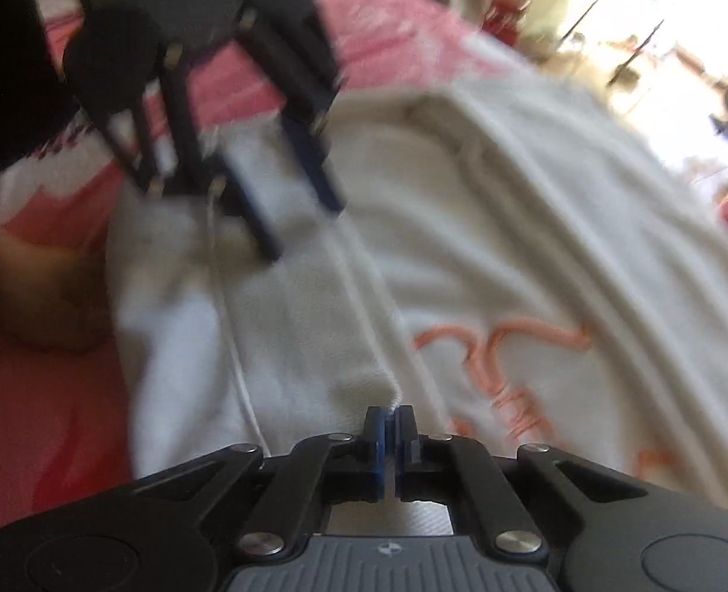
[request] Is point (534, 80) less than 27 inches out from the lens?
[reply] Yes
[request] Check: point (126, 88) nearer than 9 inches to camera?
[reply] Yes
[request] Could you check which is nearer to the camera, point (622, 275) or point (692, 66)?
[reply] That's point (622, 275).
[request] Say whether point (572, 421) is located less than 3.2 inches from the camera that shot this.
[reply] No
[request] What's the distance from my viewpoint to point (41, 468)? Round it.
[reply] 7 inches or so.
